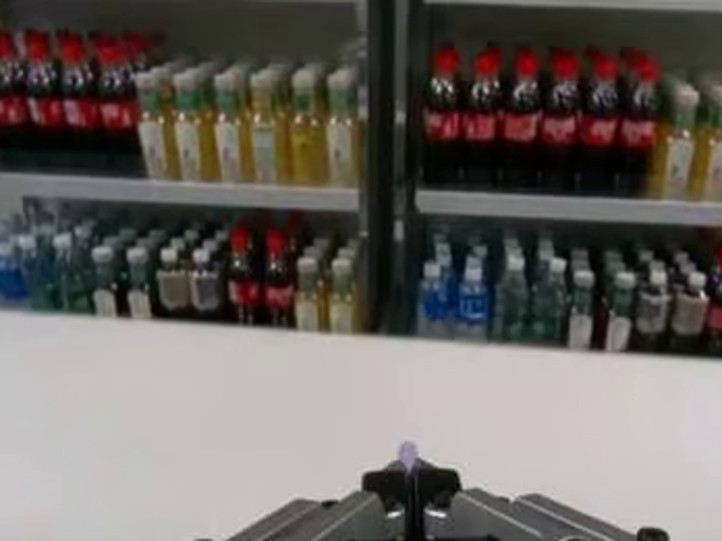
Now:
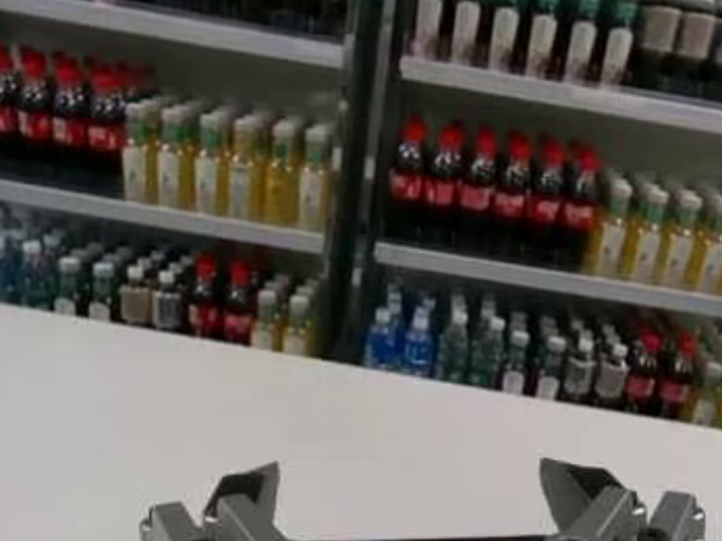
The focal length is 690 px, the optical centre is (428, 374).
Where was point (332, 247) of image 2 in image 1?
[370, 202]
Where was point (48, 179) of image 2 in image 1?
[69, 167]
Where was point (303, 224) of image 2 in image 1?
[336, 181]
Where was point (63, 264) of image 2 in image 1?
[96, 254]
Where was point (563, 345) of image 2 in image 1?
[632, 280]
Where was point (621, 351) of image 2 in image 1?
[698, 280]
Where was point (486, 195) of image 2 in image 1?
[532, 124]
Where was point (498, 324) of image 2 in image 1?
[559, 265]
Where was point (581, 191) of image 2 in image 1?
[641, 105]
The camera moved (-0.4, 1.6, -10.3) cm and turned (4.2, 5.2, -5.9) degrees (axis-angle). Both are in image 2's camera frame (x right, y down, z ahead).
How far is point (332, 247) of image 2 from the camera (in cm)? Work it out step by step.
In image 1: (370, 202)
Lens distortion: small
Corrected for the turn = (370, 202) rotated by (-4.2, -5.2, 5.9) degrees = (323, 245)
Shift in x = 323 − 332 = -9 px, too small to triangulate
Depth ≈ 132.8 cm
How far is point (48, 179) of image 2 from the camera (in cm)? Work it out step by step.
In image 1: (69, 167)
Lens distortion: small
Corrected for the turn = (69, 167) rotated by (-4.2, -5.2, 5.9) degrees = (16, 172)
Shift in x = 16 − 48 = -32 px
Pixels from centre = 16 − 428 = -412 px
Depth = (focal length × move right − pixels from centre × move ahead) ÷ shift = (690 × (-0.4) − (-412) × (-10.3)) ÷ (-32) = (-276 − 4243.6) ÷ (-32) = -4519.6 ÷ (-32) = 141.2 cm
